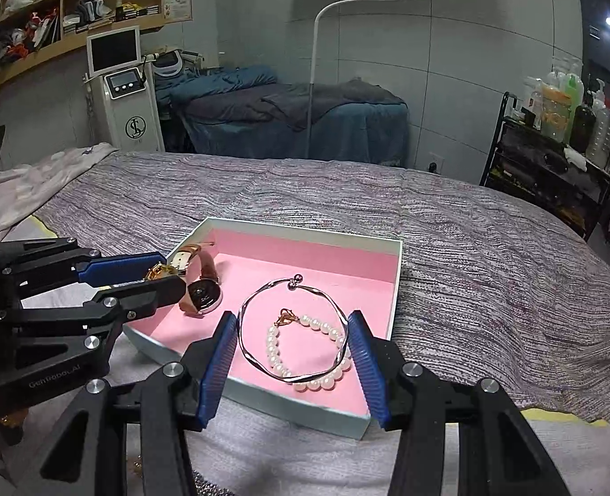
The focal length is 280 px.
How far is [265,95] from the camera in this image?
3.295ft

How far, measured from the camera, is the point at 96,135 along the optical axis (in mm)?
1266

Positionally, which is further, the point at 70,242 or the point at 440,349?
the point at 440,349

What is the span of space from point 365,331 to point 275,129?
98.7 cm

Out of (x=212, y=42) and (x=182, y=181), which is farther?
(x=212, y=42)

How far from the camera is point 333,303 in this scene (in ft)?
0.777

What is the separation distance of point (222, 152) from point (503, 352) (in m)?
1.414

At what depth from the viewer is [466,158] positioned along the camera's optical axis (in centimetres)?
110.6

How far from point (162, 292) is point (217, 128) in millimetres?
1367

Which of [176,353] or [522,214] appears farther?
[522,214]

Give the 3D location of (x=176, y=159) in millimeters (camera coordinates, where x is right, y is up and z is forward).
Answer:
(-305, 212, 582)

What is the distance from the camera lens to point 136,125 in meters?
1.292

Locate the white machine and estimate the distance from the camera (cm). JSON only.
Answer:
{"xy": [133, 128], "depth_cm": 128.5}

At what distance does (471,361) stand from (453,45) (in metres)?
1.331

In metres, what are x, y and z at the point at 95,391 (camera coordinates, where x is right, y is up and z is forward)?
(-0.061, -0.043, 0.054)

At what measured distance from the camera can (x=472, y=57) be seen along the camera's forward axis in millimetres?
819

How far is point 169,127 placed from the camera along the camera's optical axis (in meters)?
1.680

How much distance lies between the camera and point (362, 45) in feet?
3.963
